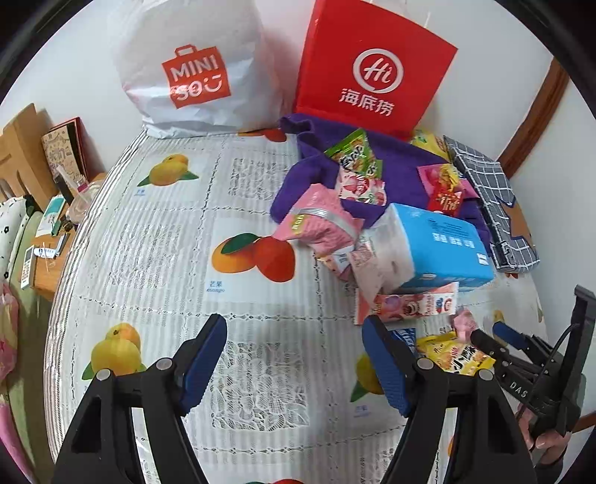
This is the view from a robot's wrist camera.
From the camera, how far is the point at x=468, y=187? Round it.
Relative to the camera, the point at x=468, y=187 sits at a depth of 30 centimetres.
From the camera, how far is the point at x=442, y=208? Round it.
Relative to the camera, the point at x=442, y=208 sits at a depth of 30 centimetres.
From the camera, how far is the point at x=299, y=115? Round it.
Relative to the camera, the point at x=299, y=115 sits at a depth of 32 centimetres.
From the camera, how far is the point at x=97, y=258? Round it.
Relative to the camera, the point at x=97, y=258 sits at a depth of 18 centimetres.
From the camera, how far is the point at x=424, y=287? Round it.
Relative to the camera, the point at x=424, y=287 sits at a depth of 20 centimetres.
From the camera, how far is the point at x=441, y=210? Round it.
Relative to the camera, the point at x=441, y=210 sits at a depth of 30 centimetres.
